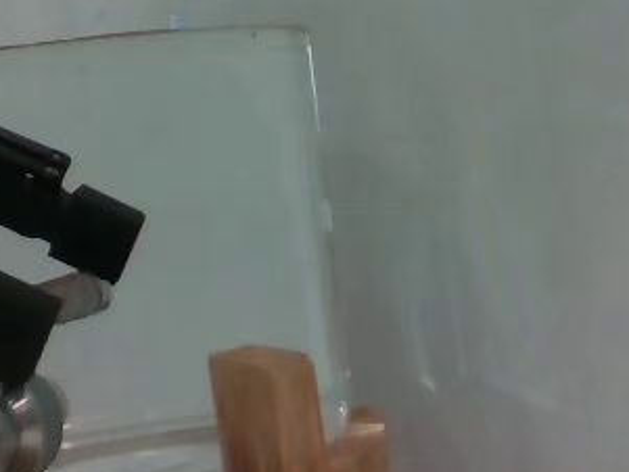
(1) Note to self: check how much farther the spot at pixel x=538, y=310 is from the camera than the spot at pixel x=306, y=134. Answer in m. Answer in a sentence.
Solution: The spot at pixel x=538, y=310 sits deeper in the scene than the spot at pixel x=306, y=134, by 0.083 m.
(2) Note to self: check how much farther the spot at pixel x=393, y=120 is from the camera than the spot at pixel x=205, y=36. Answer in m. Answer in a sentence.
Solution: The spot at pixel x=393, y=120 sits deeper in the scene than the spot at pixel x=205, y=36, by 0.134 m.
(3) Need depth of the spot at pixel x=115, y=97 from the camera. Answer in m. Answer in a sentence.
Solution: The spot at pixel x=115, y=97 lies at roughly 0.348 m from the camera.
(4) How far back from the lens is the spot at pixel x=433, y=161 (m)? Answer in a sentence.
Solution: Measured from the camera, the spot at pixel x=433, y=161 is 0.485 m away.
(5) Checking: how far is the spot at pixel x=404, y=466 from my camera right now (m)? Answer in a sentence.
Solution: The camera is separated from the spot at pixel x=404, y=466 by 0.520 m.
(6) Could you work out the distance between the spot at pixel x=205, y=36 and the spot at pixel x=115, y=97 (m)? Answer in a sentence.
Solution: Between the spot at pixel x=205, y=36 and the spot at pixel x=115, y=97, the distance is 0.032 m.
